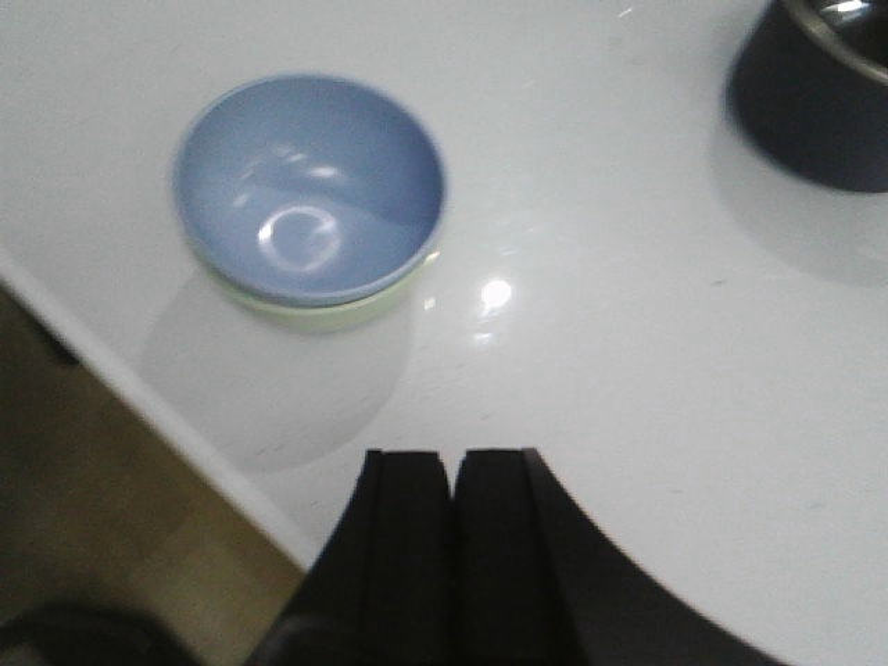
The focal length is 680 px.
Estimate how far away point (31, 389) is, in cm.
114.6
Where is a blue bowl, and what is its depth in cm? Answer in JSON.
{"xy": [310, 181], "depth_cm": 39.5}
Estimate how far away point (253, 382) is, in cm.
35.9
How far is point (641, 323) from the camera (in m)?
0.401
